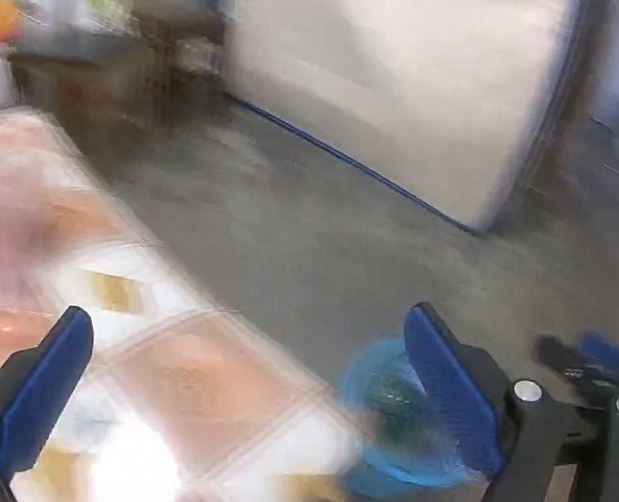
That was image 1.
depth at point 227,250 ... 1045 mm
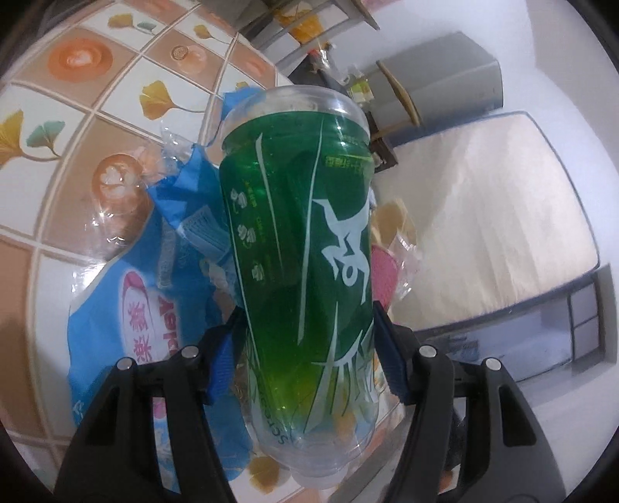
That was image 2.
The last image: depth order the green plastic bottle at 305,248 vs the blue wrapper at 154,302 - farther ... the blue wrapper
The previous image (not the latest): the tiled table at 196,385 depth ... 235 mm
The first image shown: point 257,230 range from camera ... 1135 mm
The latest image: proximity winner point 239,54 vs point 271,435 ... point 271,435
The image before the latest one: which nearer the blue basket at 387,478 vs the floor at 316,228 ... the blue basket
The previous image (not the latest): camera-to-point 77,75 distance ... 870 mm
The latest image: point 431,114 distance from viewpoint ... 1606 mm
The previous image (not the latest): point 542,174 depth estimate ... 1974 mm
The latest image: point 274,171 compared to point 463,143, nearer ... point 274,171
